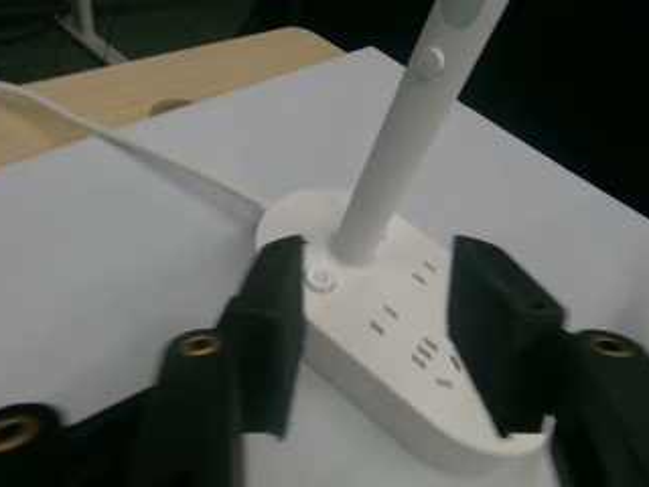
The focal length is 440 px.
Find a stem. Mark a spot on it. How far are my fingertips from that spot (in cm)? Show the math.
Where the fingertips would meet: pixel (376, 273), depth ≈ 11.4 cm
Stem: pixel (396, 153), depth ≈ 18.0 cm
Ahead = object depth − fingertip depth = 18.0 − 11.4 = 6.6 cm
Right of the fingertips ≈ 1.4 cm
Down from the fingertips ≈ -4.5 cm
Distance = √(ahead² + right² + down²) = √(6.6² + 1.4² + (-4.5)²) = 8.1 cm
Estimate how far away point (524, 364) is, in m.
0.074
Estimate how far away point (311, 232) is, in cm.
23.6
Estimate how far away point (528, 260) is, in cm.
32.7
